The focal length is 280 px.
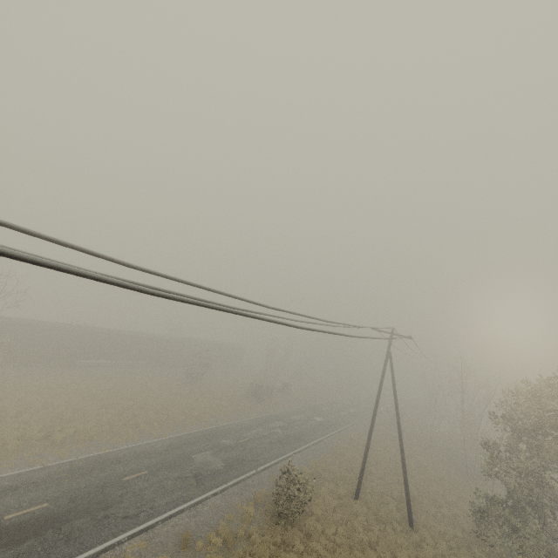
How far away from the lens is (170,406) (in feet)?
94.0

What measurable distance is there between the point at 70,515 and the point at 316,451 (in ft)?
65.2

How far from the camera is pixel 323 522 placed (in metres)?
16.0

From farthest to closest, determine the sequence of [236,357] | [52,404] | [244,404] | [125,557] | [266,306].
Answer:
[236,357], [244,404], [52,404], [125,557], [266,306]

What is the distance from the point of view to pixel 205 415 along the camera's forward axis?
29125mm

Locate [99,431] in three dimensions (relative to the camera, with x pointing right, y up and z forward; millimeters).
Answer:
(-13396, -11375, 20859)

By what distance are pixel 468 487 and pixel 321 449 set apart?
1342 centimetres

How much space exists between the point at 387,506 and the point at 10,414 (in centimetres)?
2805

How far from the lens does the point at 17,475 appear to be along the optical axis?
47.5ft

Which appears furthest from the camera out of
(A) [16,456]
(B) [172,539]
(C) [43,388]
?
(C) [43,388]

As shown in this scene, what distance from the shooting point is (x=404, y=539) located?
52.1 ft

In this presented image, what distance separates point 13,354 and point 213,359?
89.3 ft

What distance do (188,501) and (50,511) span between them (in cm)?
630

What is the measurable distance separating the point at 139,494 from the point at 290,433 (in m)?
17.0

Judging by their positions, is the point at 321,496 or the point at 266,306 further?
the point at 321,496

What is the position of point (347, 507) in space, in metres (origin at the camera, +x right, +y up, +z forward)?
(4.34, -14.50, 17.67)

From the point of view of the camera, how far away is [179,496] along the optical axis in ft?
51.1

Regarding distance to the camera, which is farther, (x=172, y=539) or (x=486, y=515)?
(x=486, y=515)

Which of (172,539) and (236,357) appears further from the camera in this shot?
(236,357)
